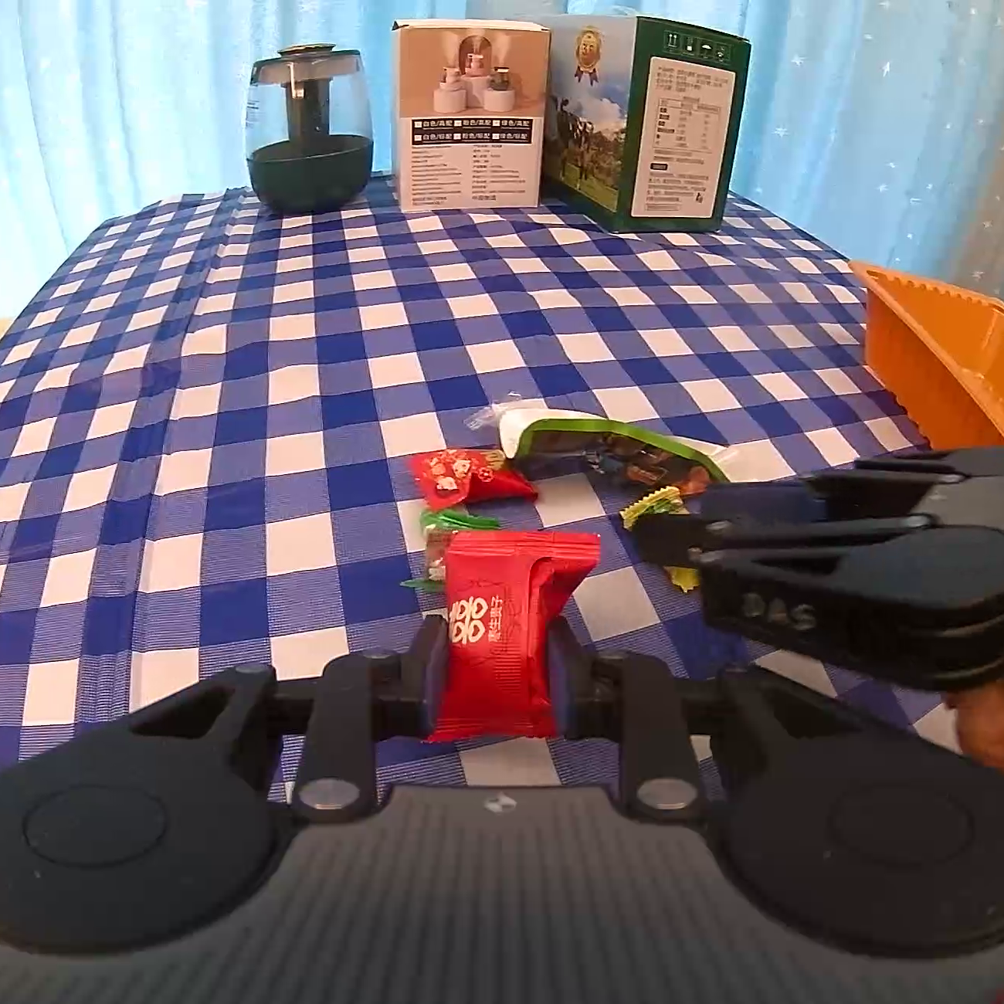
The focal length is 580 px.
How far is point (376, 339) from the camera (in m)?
0.321
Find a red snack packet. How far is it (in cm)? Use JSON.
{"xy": [506, 618], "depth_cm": 14.2}
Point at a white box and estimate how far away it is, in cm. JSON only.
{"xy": [468, 116], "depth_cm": 43.0}
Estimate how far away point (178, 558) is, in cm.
20.8
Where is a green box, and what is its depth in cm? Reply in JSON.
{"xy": [658, 128], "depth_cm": 40.1}
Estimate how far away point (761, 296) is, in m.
0.400
